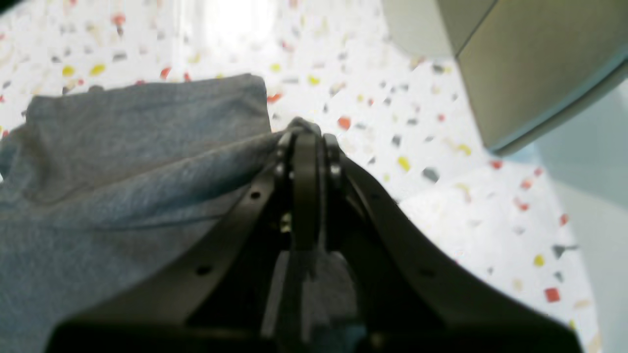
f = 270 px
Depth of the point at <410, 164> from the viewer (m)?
About 0.216 meters.
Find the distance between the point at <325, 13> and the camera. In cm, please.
About 27.0 centimeters.
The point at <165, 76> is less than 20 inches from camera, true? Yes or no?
Yes.
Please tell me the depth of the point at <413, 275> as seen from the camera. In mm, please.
About 57 millimeters.
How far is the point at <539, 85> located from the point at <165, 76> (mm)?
About 286 millimeters.
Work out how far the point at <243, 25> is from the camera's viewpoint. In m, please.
About 0.257 meters.
